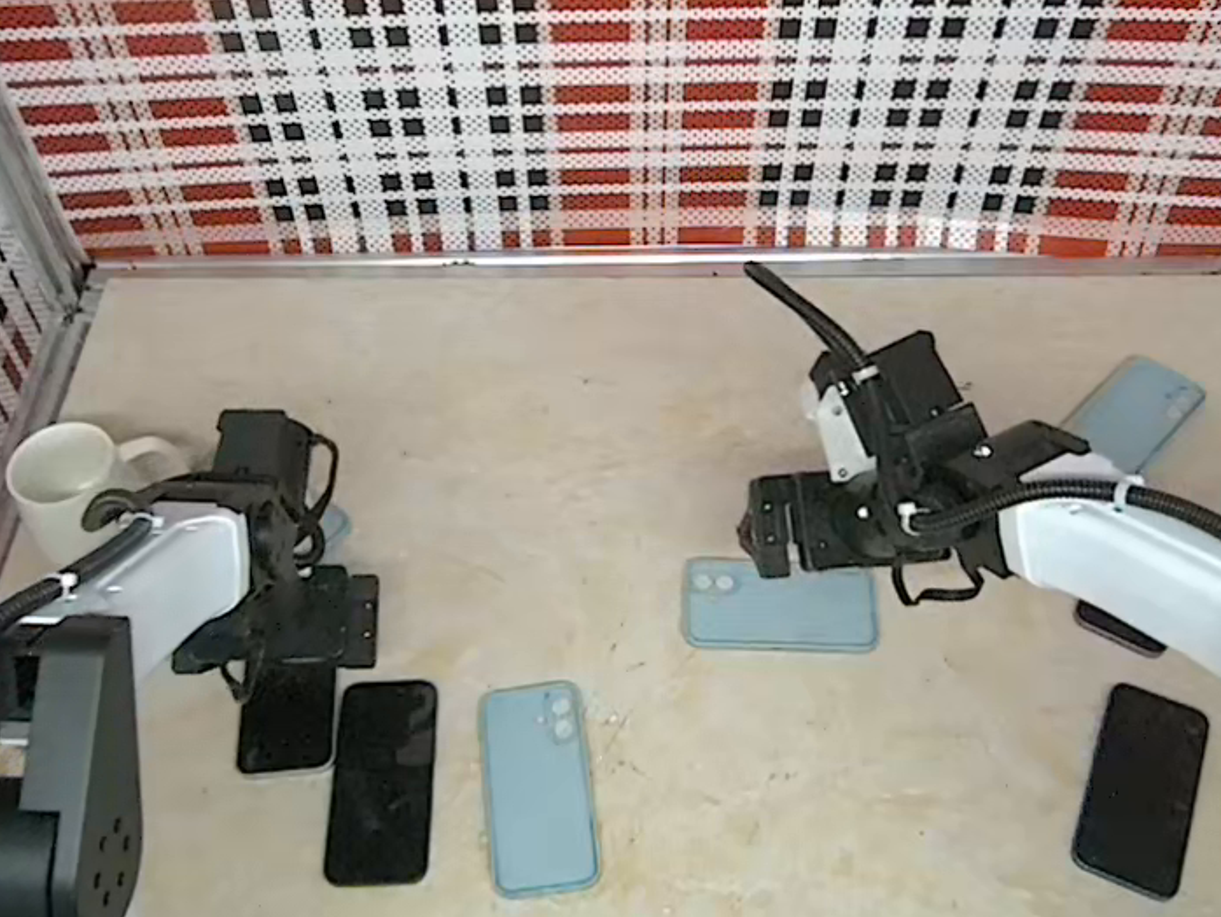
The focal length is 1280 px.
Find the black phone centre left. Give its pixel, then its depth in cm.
(387, 730), 92.9 cm
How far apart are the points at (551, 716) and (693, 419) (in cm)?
30.5
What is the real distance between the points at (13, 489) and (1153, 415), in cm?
94.0
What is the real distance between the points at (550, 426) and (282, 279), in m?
0.35
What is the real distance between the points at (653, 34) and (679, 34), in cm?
2.3
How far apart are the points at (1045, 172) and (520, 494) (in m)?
0.59
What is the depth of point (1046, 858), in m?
0.88
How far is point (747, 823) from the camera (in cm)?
89.2
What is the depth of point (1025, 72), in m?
1.13
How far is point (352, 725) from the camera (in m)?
0.93
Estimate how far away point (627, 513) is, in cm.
107.3
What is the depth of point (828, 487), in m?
0.85
